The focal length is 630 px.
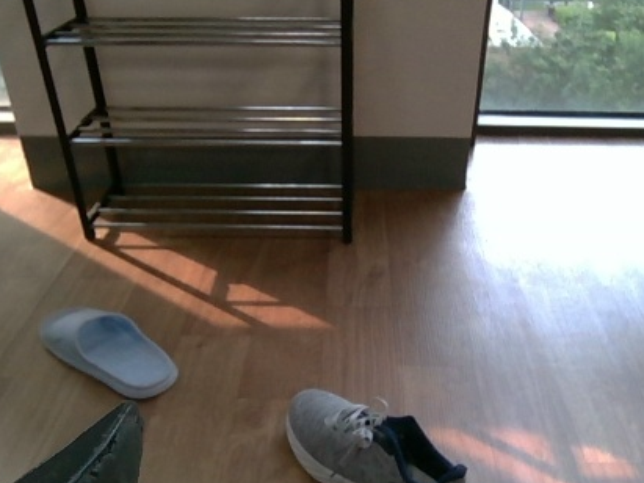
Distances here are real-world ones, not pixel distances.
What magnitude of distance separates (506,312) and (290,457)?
0.435 meters

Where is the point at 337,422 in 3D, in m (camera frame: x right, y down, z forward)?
(0.017, 0.199, 0.674)

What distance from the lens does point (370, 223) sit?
1.239 meters

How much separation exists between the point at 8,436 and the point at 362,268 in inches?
23.34

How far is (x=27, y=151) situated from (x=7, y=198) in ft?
0.361

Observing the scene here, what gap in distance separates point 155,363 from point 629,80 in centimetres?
148.7

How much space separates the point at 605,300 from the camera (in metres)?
0.996

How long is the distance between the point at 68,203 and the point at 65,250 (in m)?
0.221

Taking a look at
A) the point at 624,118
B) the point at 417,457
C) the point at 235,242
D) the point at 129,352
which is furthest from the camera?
the point at 624,118

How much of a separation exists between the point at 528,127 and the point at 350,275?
0.859 metres

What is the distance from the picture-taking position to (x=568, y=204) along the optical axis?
4.278ft

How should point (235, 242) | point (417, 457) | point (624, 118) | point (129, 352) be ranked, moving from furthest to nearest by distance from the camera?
point (624, 118) > point (235, 242) > point (129, 352) > point (417, 457)

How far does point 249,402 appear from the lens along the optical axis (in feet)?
2.644

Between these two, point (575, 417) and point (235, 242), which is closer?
point (575, 417)

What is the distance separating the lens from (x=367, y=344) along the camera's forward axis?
0.909 m

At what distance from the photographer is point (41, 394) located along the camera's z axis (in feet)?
2.732

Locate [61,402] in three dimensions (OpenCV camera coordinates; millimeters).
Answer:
(-340, 211, 819)

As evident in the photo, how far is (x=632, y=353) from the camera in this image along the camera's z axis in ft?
2.874

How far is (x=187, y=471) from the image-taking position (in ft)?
2.349

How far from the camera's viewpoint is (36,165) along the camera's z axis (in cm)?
139.4

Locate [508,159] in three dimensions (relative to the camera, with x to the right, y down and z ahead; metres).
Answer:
(0.457, -0.200, 1.524)

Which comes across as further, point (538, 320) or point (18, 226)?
point (18, 226)
